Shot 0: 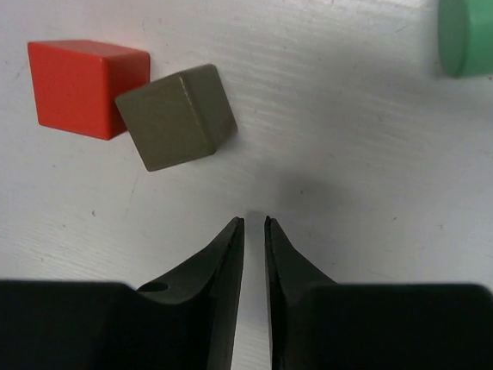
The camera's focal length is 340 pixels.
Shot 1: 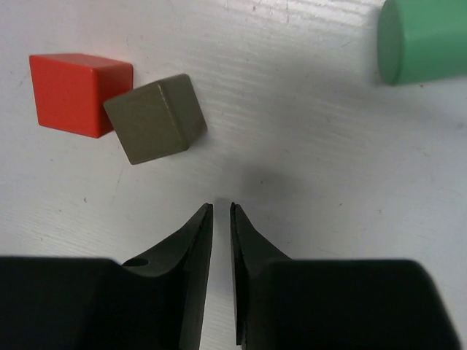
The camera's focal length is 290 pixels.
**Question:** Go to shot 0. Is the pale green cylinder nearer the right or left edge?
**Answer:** right

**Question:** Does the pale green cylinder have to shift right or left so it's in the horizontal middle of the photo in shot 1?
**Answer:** left

